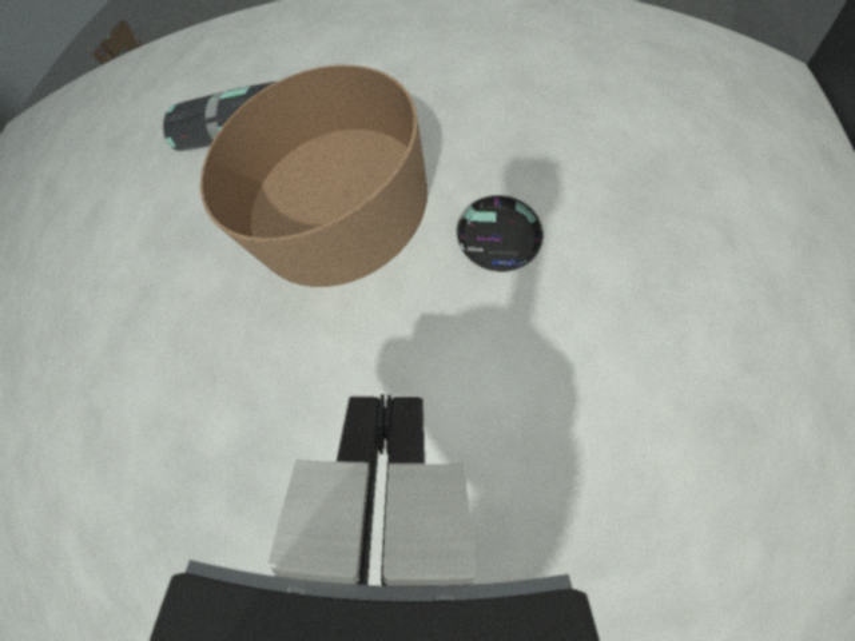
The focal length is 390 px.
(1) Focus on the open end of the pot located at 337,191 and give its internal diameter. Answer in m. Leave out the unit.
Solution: 0.148
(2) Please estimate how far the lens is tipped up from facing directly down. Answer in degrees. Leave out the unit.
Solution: 17
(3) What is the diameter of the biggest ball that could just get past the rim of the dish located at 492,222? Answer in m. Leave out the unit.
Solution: 0.056
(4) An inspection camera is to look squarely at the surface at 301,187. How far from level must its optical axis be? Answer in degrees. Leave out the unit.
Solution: 90
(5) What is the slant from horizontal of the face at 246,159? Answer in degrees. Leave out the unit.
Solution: 89
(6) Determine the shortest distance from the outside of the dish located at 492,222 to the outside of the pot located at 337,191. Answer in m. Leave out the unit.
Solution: 0.027
